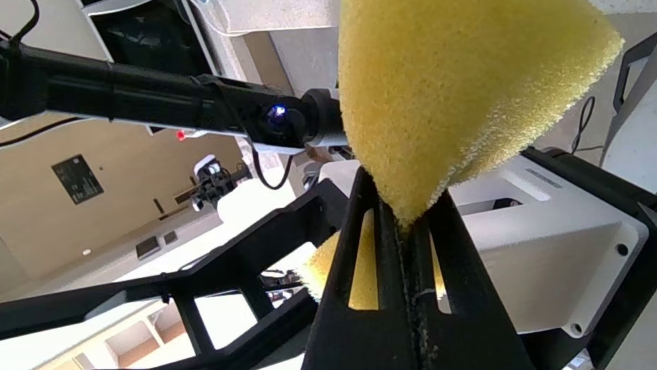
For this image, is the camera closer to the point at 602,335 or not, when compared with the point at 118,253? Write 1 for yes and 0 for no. 1
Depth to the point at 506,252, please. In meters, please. 0.31
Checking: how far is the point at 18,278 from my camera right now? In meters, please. 4.06
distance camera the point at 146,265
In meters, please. 3.84
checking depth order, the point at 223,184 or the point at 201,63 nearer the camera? point at 201,63
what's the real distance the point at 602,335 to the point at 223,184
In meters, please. 2.28
